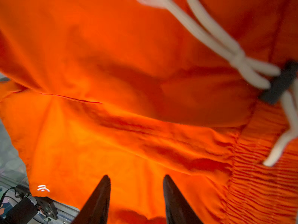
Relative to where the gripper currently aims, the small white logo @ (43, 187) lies 8.9 inches to the left and 8.6 inches down.
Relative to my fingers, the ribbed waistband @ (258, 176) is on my right.
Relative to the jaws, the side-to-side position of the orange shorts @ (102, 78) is 1.2 inches to the left.
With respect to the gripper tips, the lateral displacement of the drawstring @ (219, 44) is 2.5 inches to the right.
